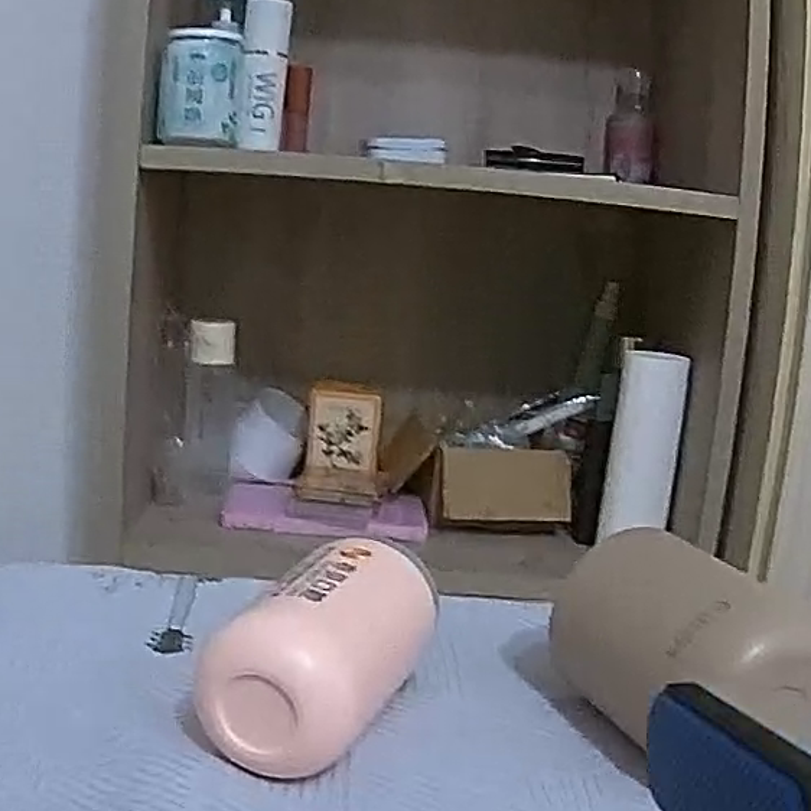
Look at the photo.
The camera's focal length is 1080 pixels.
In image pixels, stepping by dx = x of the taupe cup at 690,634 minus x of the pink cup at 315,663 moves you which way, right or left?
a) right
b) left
a)
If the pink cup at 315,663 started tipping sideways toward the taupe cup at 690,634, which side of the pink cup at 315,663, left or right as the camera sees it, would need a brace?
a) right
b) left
a)
